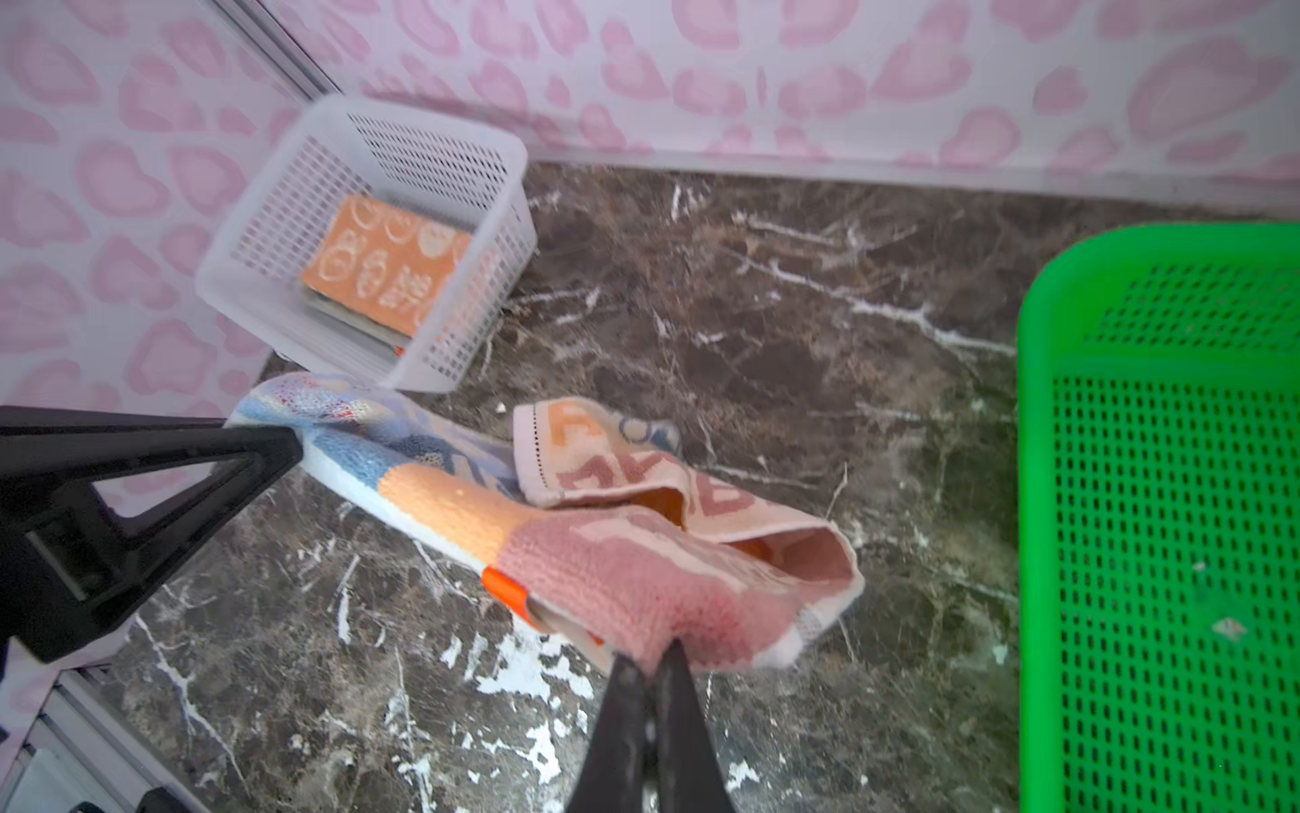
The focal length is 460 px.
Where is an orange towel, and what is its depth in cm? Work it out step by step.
Location: (386, 261)
Edge pixels: (358, 312), (410, 213)
Size in the image = √((410 − 358)² + (312 − 213)²) = 112 px
True size ≈ 12.3 cm
Distance from the camera = focal length × true size / size in the image = 460 × 12.3 / 112 = 50.5 cm
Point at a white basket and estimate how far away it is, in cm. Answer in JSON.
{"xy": [444, 167], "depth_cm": 51.3}
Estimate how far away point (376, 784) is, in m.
0.390
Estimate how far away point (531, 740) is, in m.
0.365
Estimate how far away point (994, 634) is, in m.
0.303
